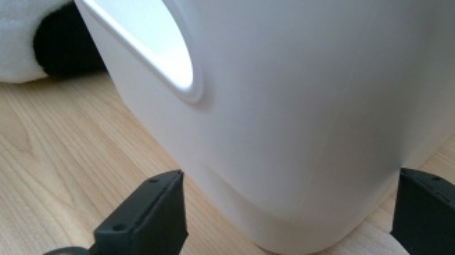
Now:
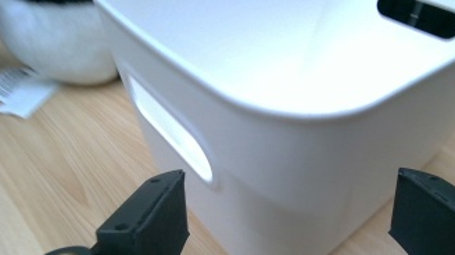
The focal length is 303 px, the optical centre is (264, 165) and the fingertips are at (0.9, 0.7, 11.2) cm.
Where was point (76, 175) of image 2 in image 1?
[20, 117]
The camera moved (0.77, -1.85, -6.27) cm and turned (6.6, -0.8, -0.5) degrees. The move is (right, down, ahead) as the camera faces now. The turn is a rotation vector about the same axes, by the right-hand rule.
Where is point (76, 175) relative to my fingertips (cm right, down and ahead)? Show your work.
Match in image 1: (20, 117)
Lens distortion: small
Corrected for the turn = (20, 117) rotated by (-6.6, 0.8, 0.5) degrees = (30, 151)
Shift in x = 30 − 76 = -46 px
Pixels from centre = 30 − 264 = -234 px
Depth = (focal length × move right − pixels from centre × move ahead) ÷ shift = (303 × 0.77 − (-234) × (-6.27)) ÷ (-46) = (233.31 − 1467.18) ÷ (-46) = -1233.87 ÷ (-46) = 26.8 cm
Right of the camera ≈ -16.8 cm
Down from the camera ≈ 0.8 cm
Offset = (right, down, depth) − fingertips = (-16.8, 0.8, 26.8) − (0.9, 0.7, 11.2) = (-17.7, 0.1, 15.6) cm
Would the fingertips close on that exact spot? no
